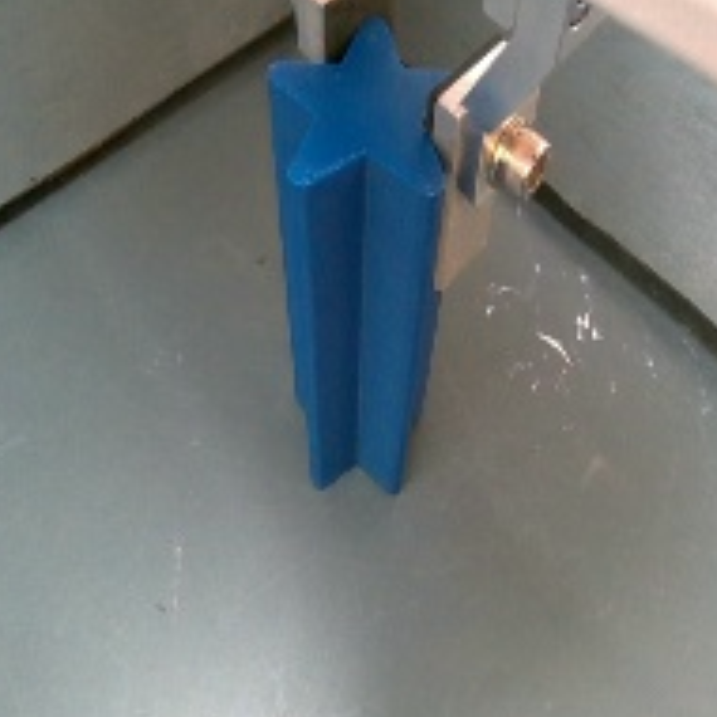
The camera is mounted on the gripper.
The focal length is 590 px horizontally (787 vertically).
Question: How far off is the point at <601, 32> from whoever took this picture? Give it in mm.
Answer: 227

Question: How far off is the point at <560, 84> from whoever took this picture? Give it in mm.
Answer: 235

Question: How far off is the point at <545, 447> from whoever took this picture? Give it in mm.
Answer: 199

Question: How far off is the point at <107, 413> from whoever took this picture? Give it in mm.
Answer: 200

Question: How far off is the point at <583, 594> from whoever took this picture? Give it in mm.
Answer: 179

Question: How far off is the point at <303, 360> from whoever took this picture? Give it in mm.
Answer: 168

